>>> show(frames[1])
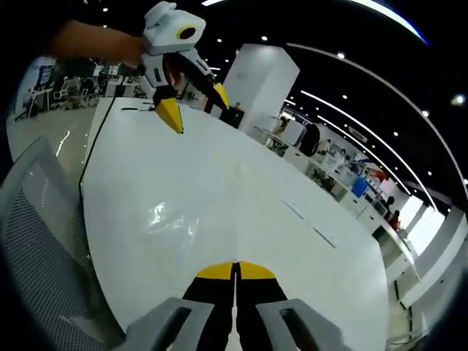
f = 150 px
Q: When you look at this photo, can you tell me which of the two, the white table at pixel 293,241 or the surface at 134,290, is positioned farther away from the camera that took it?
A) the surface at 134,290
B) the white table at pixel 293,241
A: B)
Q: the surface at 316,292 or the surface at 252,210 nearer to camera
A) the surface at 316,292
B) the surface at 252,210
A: A)
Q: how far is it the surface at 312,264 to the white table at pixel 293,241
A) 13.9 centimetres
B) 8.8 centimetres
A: B)
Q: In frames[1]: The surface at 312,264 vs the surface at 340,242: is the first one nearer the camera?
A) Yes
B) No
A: A)
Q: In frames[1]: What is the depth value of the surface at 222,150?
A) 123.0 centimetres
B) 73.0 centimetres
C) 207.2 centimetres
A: B)
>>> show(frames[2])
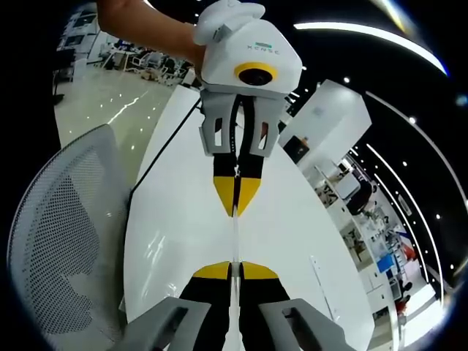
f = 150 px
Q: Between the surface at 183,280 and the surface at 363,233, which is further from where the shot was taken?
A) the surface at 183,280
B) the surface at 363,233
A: B)
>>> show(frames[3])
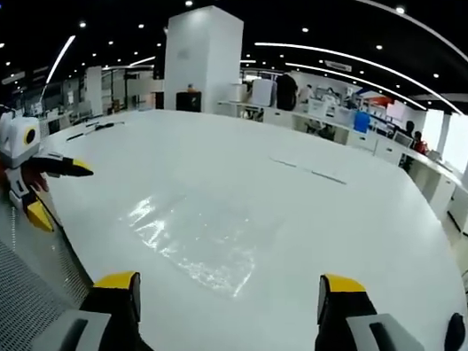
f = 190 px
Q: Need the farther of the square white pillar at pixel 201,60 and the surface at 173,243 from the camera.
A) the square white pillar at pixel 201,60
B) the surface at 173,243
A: A)
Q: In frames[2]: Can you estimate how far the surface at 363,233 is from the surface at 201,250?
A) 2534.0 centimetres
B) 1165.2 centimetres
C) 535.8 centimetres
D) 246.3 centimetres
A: D)
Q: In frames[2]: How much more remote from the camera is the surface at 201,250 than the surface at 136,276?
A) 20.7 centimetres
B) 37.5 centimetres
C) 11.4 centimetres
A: C)
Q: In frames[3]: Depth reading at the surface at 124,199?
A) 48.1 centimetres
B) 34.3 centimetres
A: B)
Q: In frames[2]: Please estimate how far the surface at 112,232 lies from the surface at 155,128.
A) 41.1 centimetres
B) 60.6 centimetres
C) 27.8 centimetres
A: A)
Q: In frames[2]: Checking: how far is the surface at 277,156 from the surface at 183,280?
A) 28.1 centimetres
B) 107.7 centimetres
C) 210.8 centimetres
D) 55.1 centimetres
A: B)
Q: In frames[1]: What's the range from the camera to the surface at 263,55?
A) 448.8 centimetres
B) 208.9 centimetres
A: B)
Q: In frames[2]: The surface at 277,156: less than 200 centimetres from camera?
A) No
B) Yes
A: B)
